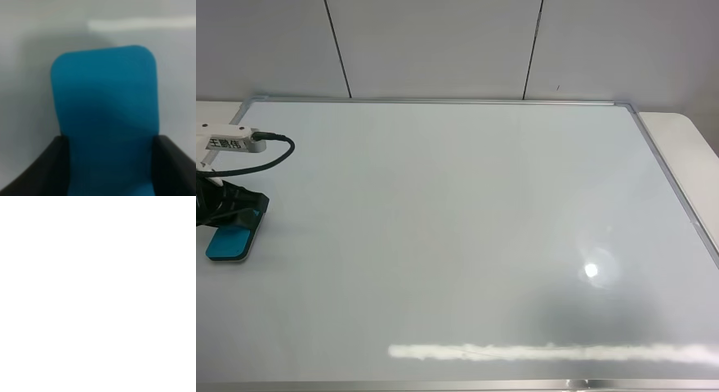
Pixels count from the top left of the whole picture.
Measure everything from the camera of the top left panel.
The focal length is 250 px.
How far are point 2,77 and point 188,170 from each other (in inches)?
3.67

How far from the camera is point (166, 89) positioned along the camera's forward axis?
127 mm

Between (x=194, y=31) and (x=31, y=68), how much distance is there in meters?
0.082

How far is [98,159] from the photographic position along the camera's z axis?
0.379 ft

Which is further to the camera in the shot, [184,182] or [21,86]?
[21,86]

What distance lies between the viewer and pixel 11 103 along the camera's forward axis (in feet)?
0.410

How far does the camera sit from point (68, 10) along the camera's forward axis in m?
0.121

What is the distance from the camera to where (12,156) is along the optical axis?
5.01 inches

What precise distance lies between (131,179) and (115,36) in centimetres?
6.9

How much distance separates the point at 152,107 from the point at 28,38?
0.224ft

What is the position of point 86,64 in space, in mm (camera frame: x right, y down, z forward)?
(-5, -15, 110)

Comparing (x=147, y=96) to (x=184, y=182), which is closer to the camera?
(x=184, y=182)

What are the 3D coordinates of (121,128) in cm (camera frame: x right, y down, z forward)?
(1.1, 1.4, 11.3)

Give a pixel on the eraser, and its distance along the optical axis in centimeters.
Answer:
(106, 110), 11.2 centimeters

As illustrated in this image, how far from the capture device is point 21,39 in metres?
0.122

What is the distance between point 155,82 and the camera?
0.111 m

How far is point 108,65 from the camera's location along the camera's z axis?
0.360 ft
